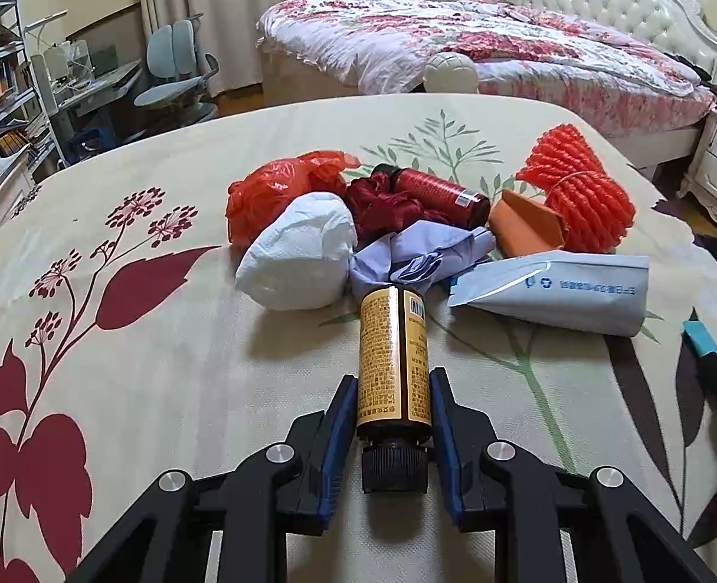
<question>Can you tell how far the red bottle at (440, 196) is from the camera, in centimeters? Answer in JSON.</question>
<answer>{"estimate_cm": 18.0}</answer>
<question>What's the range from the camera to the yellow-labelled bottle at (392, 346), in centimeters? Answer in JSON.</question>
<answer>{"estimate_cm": 11.3}</answer>
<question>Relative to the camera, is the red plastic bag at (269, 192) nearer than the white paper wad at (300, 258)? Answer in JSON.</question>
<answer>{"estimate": false}</answer>
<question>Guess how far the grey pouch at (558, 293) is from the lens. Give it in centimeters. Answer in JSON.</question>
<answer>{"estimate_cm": 12.8}</answer>
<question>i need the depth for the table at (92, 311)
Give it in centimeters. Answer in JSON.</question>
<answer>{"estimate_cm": 17.5}</answer>
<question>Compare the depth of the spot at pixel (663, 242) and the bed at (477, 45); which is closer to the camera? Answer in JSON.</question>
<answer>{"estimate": "spot at pixel (663, 242)"}</answer>
